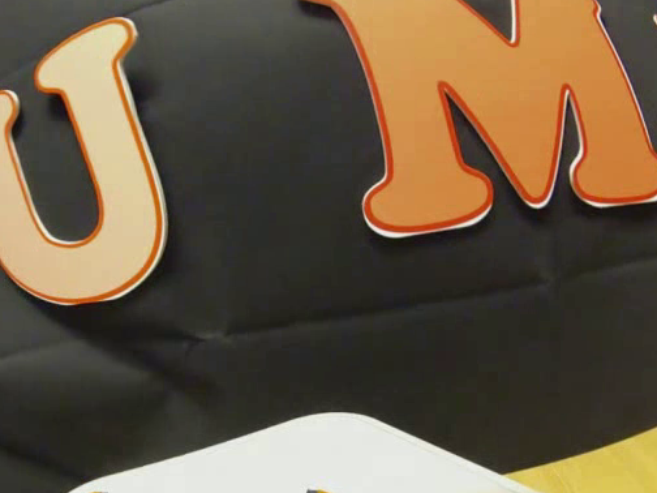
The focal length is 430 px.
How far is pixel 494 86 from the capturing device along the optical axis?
31.5 cm

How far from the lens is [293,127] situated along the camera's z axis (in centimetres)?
32.2

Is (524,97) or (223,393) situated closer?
(524,97)

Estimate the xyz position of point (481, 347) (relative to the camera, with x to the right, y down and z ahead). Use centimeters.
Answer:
(15.2, 10.1, 37.2)

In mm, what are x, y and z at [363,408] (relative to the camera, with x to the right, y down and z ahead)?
(42, 179, 387)

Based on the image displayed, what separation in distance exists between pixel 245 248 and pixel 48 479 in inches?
18.71

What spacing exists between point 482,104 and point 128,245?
0.34 metres

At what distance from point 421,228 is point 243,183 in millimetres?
152

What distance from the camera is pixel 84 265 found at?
1.128 ft

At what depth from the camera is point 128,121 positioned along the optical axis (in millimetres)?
314

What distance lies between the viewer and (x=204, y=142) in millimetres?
324

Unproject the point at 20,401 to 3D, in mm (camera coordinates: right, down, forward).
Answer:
(-371, 211, 373)

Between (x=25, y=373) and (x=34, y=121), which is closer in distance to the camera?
(x=34, y=121)

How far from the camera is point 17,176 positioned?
327 millimetres

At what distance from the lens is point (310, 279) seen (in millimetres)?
355

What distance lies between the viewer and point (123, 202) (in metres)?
0.33

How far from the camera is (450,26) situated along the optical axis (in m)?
0.31

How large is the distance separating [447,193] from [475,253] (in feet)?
0.21

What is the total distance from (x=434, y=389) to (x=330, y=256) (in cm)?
18.1

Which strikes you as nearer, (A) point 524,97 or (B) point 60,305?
(A) point 524,97

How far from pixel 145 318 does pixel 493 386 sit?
1.171ft
